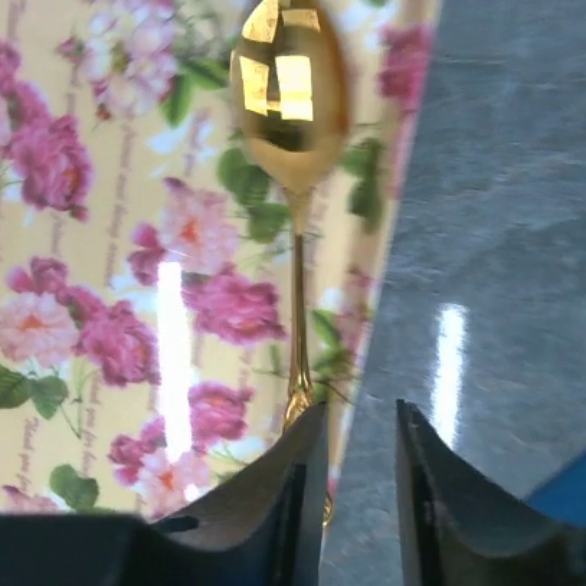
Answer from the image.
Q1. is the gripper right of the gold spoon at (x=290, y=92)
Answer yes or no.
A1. Yes

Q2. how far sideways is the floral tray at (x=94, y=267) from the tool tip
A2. Left 10.4 centimetres

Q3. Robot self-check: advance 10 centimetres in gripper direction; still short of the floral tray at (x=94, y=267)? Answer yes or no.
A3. No

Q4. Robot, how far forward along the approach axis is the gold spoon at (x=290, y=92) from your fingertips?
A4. Approx. 11.4 centimetres

